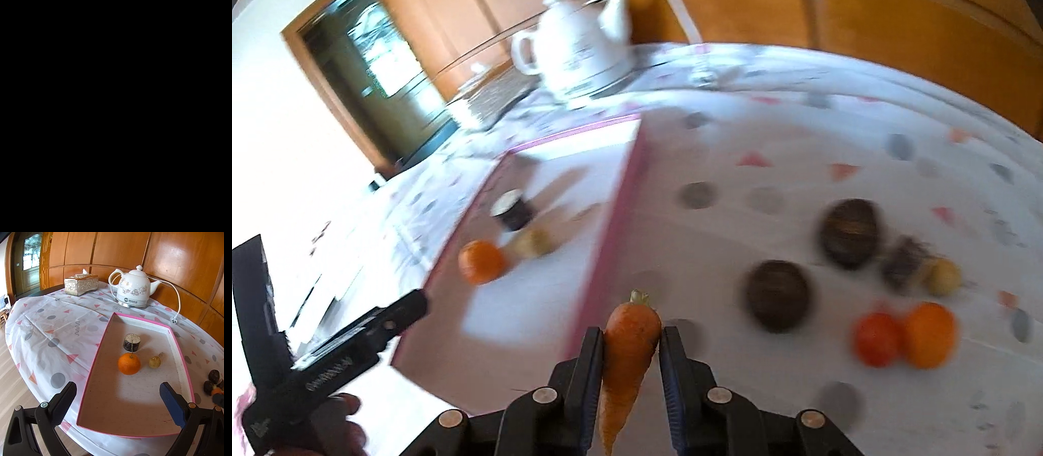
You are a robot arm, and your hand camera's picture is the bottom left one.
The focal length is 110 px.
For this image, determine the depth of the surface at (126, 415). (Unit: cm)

13.3 cm, roughly.

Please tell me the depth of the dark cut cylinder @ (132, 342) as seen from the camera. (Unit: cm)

22.0 cm from the camera.

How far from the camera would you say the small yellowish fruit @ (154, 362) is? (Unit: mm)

That's 193 mm.

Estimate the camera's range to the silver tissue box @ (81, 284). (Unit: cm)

45.9 cm.

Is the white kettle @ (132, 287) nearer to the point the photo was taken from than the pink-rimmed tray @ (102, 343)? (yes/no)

no

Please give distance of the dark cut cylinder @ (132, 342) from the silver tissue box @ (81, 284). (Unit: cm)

Roughly 42.9 cm in a straight line.

